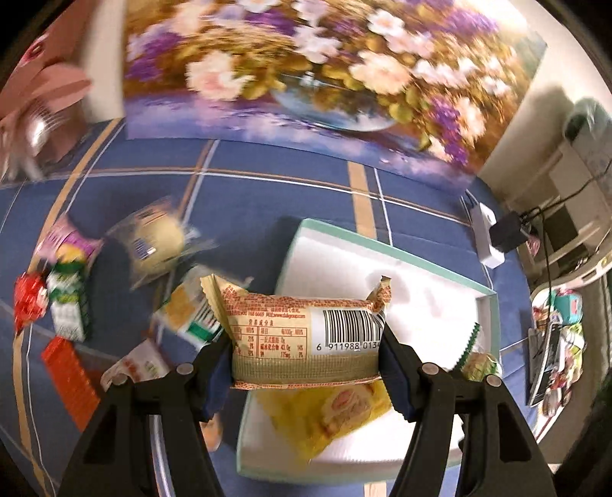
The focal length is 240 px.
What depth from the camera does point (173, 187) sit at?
0.24 metres

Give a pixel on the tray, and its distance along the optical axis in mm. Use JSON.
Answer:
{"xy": [384, 248], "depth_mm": 233}

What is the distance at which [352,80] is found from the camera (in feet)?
0.72

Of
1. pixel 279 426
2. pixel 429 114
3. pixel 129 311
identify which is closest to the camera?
pixel 279 426

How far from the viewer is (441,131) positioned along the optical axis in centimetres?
26.6

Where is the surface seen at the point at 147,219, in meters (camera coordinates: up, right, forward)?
(0.035, -0.130, 0.161)

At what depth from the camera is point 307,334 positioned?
3.59 inches

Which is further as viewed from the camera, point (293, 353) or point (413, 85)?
point (413, 85)

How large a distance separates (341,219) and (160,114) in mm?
295

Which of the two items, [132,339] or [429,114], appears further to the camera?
[429,114]

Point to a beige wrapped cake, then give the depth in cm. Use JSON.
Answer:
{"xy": [302, 333], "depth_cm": 9.1}

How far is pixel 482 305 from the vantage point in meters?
0.27

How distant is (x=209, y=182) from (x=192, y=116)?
0.370 feet

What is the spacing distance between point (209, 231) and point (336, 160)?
0.20 meters

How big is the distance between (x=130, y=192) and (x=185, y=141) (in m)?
0.11

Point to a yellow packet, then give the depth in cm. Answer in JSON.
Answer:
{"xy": [333, 417], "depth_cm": 13.6}

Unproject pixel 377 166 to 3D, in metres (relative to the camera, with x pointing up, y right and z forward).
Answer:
(0.147, 0.111, 0.327)

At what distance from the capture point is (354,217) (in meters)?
0.28

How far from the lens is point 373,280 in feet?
0.79

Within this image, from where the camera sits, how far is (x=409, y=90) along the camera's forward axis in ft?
0.73
